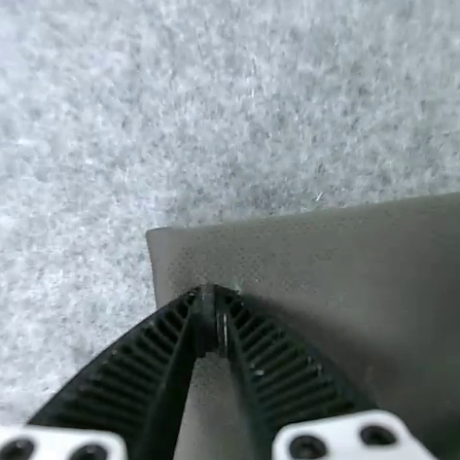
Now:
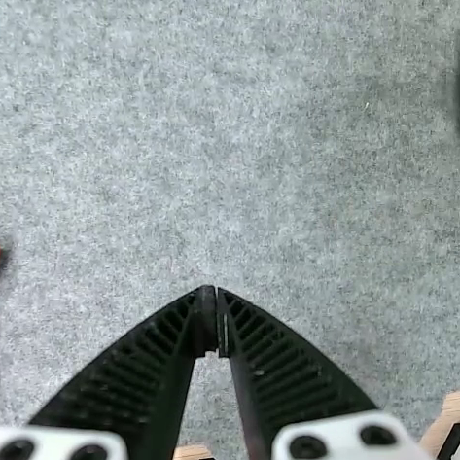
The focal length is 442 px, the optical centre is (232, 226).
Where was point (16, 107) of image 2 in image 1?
out of view
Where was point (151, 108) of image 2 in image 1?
out of view
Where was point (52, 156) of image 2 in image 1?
out of view
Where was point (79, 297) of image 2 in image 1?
out of view
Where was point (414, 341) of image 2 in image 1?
out of view
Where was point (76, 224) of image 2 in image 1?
out of view
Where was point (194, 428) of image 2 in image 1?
out of view
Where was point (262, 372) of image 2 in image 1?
on the gripper
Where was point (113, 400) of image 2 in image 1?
on the gripper
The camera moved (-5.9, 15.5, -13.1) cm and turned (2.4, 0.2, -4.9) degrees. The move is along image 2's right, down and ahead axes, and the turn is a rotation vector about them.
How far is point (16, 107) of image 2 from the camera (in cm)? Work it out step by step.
In image 1: out of view, so can't triangulate
Depth by eye ≈ 26.4 cm
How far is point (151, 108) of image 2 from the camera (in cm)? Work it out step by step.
In image 1: out of view, so can't triangulate
Depth by eye ≈ 26.7 cm
